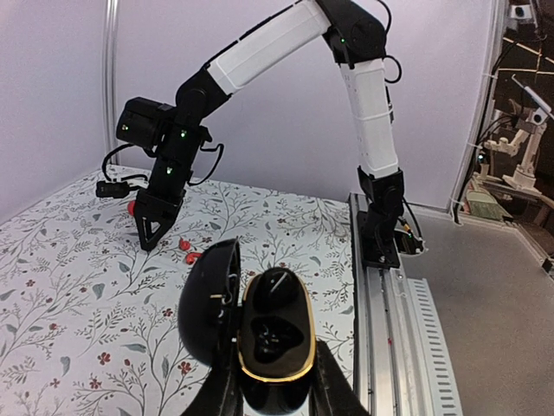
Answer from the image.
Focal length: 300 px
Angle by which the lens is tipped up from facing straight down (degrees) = 63
